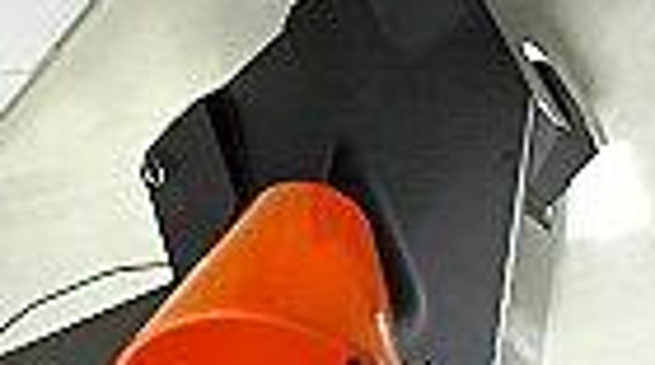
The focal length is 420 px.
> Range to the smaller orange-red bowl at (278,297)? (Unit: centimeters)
13.5 centimeters.
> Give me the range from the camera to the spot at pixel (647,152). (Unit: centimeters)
59.3 centimeters.
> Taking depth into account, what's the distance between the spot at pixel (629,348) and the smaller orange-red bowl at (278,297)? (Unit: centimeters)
73.0 centimeters.
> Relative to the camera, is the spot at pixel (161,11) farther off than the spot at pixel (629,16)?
Yes.
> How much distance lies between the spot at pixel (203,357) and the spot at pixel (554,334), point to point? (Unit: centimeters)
71.4 centimeters.
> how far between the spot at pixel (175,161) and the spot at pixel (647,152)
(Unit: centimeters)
71.4 centimeters.
